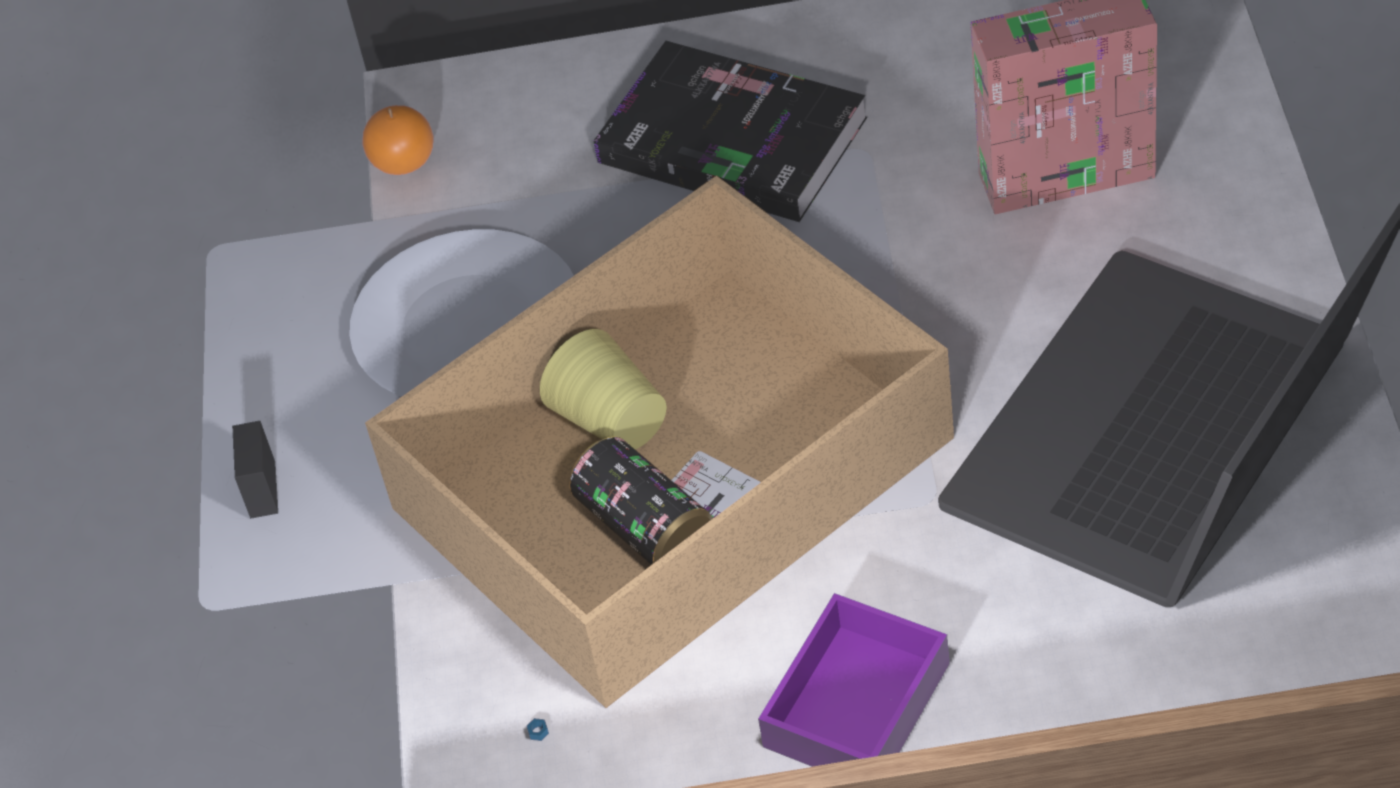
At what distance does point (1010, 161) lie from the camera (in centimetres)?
261.0

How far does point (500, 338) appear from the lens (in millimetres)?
2472

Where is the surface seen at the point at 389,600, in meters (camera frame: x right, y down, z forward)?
(-0.392, 0.261, 3.584)

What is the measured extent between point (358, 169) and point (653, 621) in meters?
1.90

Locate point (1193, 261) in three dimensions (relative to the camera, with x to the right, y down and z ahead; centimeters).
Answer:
(45.1, -12.1, 259.4)

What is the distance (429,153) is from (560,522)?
1.553 feet

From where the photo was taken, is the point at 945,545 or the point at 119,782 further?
the point at 119,782

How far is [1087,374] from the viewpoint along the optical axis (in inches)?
98.67

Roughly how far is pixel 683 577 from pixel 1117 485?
39.1 cm

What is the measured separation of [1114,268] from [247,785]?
4.537 ft

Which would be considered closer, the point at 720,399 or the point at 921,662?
the point at 921,662

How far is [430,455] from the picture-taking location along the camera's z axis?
8.191 ft

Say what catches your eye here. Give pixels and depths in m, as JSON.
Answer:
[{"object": "laptop", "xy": [1150, 421], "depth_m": 2.463}, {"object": "box", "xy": [255, 469], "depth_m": 2.481}]

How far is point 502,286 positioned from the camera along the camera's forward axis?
266.6 centimetres

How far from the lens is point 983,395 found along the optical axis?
2520 mm

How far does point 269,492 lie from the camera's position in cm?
250.0

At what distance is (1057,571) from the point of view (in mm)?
2387

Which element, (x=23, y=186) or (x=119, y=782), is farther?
(x=23, y=186)
